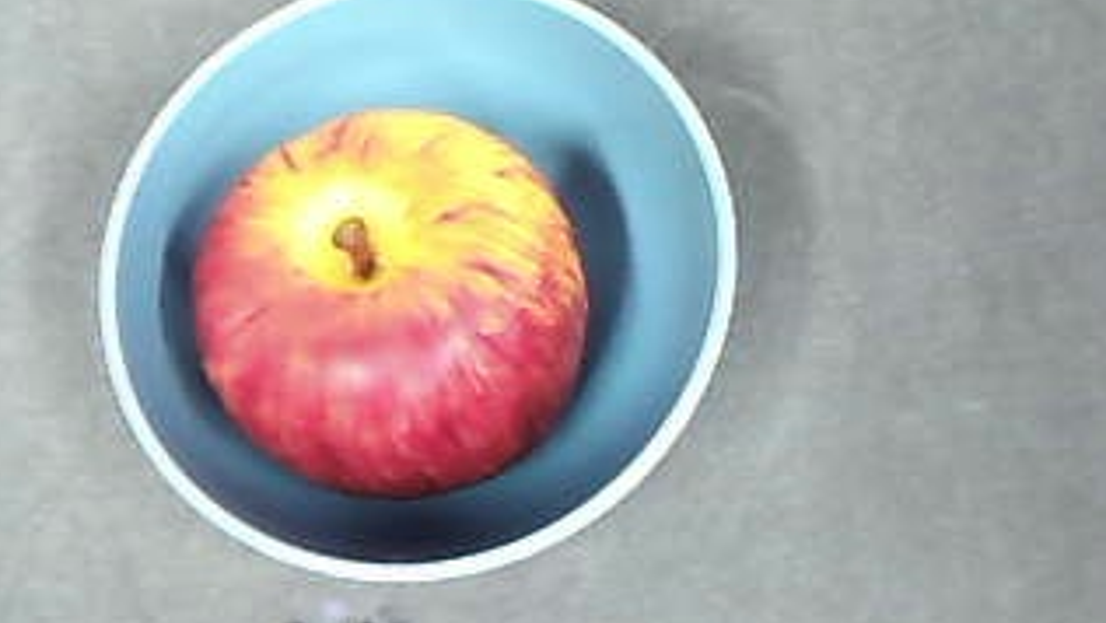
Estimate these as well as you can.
1. Poking the apple so it moves away from the image's vertical centre line: right or left side?
(1) left
(2) right
(2) right
2. After the wrist spins the camera 180 degrees about its viewing axis, where does the apple appear, right or left?
(1) right
(2) left
(1) right
